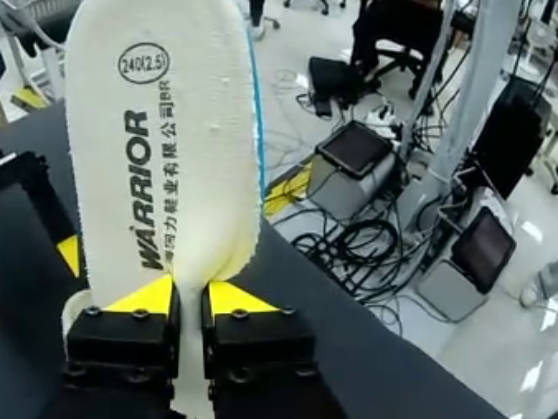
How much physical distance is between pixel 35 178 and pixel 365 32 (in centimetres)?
190.8

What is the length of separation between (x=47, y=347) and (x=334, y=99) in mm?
1996

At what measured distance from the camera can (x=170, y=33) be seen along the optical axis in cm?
7.6

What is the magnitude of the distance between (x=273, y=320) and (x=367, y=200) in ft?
3.831

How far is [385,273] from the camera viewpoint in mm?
1172

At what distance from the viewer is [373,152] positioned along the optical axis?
118.8 centimetres

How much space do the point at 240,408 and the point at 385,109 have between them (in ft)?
4.541

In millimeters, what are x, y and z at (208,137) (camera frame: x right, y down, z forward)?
(-18, -18, 86)

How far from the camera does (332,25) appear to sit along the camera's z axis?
2.837 meters

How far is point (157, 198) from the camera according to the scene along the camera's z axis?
0.090 m

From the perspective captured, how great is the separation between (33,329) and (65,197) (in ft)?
0.669

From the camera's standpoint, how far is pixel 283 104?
194.6cm

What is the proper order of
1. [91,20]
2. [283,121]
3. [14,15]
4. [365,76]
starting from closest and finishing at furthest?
1. [91,20]
2. [14,15]
3. [283,121]
4. [365,76]

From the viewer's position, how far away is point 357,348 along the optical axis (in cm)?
36.1

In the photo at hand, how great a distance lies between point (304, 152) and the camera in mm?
1709

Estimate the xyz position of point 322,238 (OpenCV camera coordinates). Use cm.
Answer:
(15.4, 10.2, 121.1)

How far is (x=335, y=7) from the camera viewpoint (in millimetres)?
3190

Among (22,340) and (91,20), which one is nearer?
(91,20)

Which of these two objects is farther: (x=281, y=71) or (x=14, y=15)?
(x=281, y=71)

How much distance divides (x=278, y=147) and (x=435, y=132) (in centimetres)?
77.0

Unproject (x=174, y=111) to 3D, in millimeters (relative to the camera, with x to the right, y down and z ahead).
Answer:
(-26, -25, 83)

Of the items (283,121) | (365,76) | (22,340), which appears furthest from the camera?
(365,76)

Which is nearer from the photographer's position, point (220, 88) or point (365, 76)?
point (220, 88)
